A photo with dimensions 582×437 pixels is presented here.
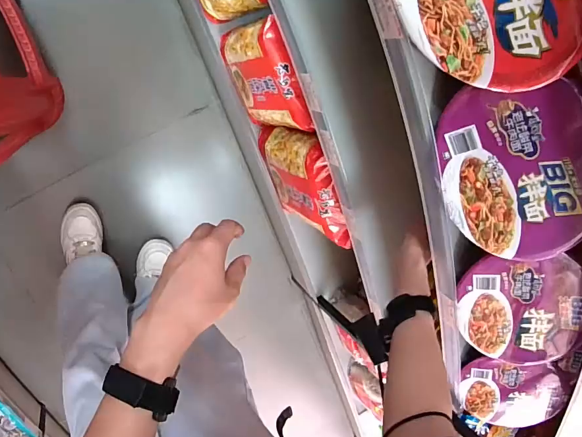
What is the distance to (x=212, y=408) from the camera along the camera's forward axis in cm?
50.0

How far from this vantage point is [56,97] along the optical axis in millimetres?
687

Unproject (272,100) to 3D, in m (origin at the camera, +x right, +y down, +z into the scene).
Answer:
(-0.029, -0.192, 0.640)

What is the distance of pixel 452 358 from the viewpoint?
53.4 centimetres

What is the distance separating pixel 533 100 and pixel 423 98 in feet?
0.352

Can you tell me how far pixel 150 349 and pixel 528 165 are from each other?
0.359 metres

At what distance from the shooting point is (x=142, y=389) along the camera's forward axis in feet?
0.814

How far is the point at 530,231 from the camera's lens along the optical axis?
35.4 cm

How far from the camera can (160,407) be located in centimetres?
26.3

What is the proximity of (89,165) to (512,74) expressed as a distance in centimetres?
81.7

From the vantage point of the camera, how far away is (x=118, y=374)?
0.267 m

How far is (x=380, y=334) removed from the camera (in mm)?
465

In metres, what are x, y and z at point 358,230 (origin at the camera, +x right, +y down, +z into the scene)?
(0.109, 0.021, 0.649)

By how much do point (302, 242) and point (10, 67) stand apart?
0.785 metres

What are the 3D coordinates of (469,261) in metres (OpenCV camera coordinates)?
(0.222, 0.056, 0.468)

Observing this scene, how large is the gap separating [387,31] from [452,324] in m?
0.367

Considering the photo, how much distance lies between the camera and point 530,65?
0.275 m
